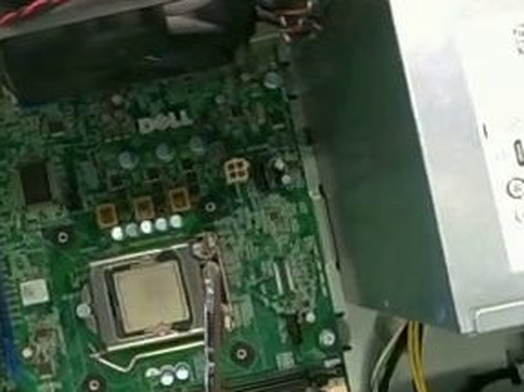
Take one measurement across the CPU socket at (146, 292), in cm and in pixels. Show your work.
Real size ≈ 4.4 cm
Opposite edges: (140, 254), (156, 342)
Size in pixels = √((156 − 140)² + (342 − 254)²) = 89 px
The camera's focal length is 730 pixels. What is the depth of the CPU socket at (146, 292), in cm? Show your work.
Distance from the camera = focal length × real size ÷ size in pixels = 730 × 4.4 ÷ 89 = 36.1 cm
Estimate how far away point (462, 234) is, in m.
0.22
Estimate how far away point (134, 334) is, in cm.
35.5
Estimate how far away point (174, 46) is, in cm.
27.8
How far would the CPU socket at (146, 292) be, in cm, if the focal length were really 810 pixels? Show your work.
Distance from the camera = focal length × real size ÷ size in pixels = 810 × 4.4 ÷ 89 = 40.0 cm
